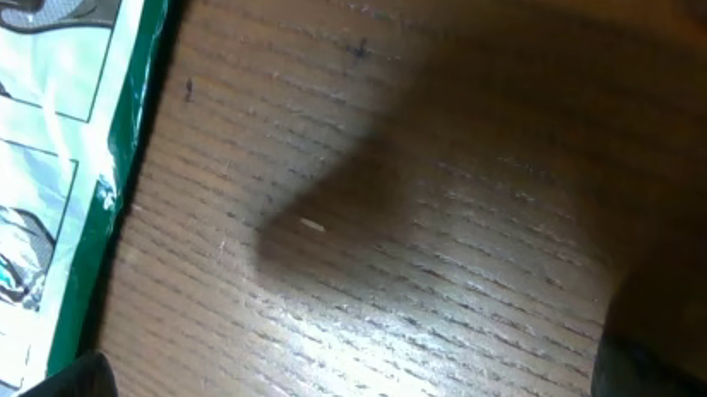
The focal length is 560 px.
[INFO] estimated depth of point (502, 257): 102 mm.
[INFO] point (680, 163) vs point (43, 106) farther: Point (43, 106).
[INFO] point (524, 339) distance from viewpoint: 104 mm.
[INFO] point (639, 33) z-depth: 86 mm.
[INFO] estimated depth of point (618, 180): 92 mm.
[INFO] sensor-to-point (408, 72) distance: 100 mm.
